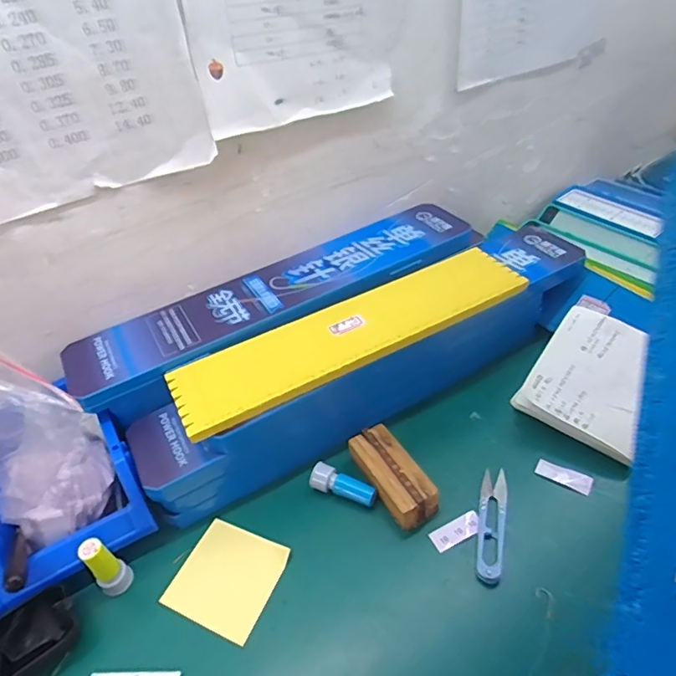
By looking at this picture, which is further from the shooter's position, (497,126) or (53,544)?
(497,126)

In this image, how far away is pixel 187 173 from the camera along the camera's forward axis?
0.459 metres

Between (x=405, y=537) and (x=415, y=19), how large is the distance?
49.9 centimetres

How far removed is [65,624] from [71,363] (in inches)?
8.58

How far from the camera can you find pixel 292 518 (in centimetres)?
45.4

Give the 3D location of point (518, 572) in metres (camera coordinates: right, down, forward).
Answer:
(0.143, 0.187, 0.401)

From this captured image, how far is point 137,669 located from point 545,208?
73.6cm

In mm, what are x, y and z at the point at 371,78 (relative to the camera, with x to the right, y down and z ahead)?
(34, -264, 512)

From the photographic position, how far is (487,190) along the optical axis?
0.697 meters

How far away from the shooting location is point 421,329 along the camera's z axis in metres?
0.482

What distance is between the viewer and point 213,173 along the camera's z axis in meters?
0.476

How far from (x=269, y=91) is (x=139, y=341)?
264 millimetres

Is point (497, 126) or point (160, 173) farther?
point (497, 126)

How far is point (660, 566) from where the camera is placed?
0.193 m

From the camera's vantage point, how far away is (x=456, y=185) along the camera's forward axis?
65.6cm

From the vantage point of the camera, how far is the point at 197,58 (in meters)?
0.417

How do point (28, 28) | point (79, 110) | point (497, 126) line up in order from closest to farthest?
point (28, 28) < point (79, 110) < point (497, 126)

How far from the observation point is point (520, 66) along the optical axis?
0.606m

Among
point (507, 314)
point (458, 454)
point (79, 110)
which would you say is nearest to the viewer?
point (79, 110)

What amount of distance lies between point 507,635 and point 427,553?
0.081 meters

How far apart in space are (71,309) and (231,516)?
25.1 cm

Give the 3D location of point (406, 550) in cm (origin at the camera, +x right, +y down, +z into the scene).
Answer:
(5.8, 18.0, 42.7)

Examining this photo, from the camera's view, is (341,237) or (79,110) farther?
(341,237)
